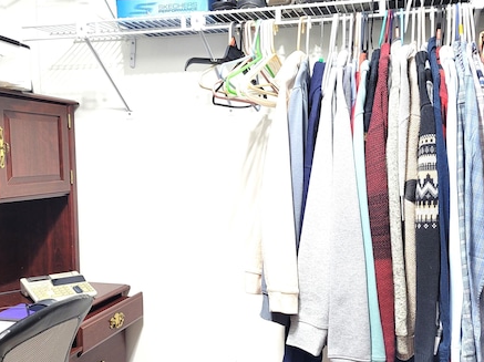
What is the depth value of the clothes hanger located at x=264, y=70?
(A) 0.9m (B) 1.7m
(B) 1.7m

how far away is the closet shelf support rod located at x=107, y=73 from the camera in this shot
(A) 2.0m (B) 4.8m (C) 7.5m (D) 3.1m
(A) 2.0m

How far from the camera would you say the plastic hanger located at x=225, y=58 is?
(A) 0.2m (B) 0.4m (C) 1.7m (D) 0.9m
(C) 1.7m

